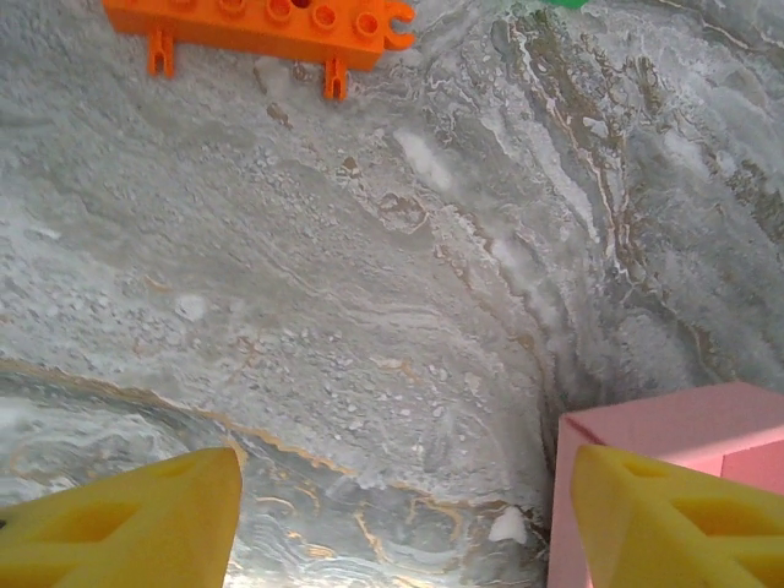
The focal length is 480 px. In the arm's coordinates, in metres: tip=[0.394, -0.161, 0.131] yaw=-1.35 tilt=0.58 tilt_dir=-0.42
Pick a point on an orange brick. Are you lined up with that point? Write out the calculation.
Orange brick: pixel (257, 22)
Going straight down, the gripper lands at: (305, 382)
Error right in the picture ≈ -0.021 m
Error up in the picture ≈ 0.133 m
Picture right, in the arm's axes = (cos(yaw), sin(yaw)) = (cos(-1.35), sin(-1.35)) = (0.219, -0.976)
Picture up, in the arm's axes = (-sin(yaw), cos(yaw)) = (0.976, 0.219)
Move = error right × picture right + error up × picture up = -0.021 × (0.219, -0.976) + 0.133 × (0.976, 0.219) = (0.125, 0.050) m
New position = tip + move = (0.394, -0.161) + (0.125, 0.050) = (0.519, -0.111) m
Length of the move = √(0.125² + 0.050²) = 0.135 m
Lined up (within 0.02 m)? 0.135 ≥ 0.02, so no
